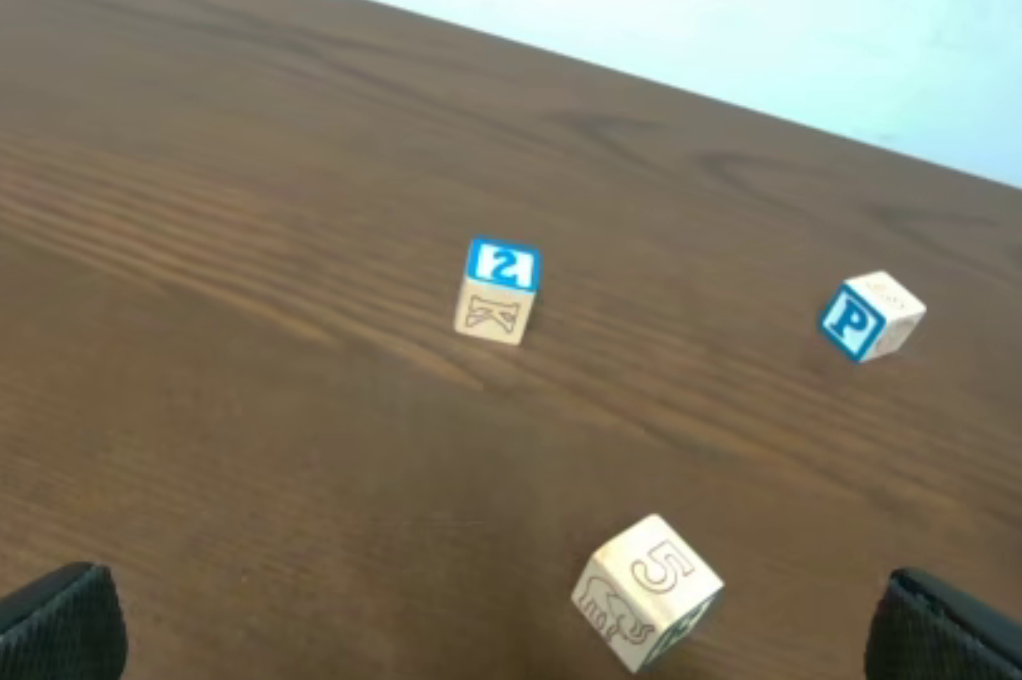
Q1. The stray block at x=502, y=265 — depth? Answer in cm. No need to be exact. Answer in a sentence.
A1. The distance between the lens and the stray block at x=502, y=265 is 33cm.

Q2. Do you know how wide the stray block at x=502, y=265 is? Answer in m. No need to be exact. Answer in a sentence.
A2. To grasp the stray block at x=502, y=265, the gripper must open about 0.03m.

